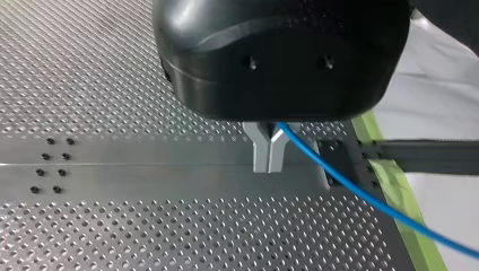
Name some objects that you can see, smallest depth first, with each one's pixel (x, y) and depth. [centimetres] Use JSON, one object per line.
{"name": "green tape", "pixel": [425, 255], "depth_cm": 51.3}
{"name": "black plastic part", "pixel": [337, 154], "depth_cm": 60.7}
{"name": "black plastic part", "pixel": [425, 156], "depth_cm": 63.9}

